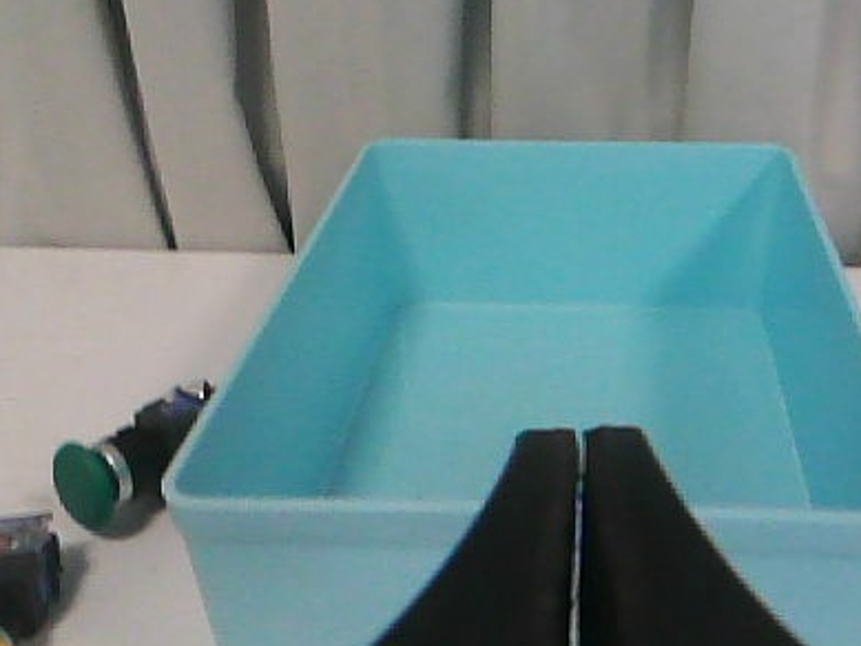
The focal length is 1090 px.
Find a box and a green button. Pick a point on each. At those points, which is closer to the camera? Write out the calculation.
Box: at (485, 290), depth ≈ 63.3 cm
Green button: at (87, 485), depth ≈ 45.4 cm
Compare the depths: 45.4 < 63.3
Closer: green button
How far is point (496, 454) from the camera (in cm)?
51.1
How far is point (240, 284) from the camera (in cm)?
66.9
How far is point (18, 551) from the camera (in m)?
0.416
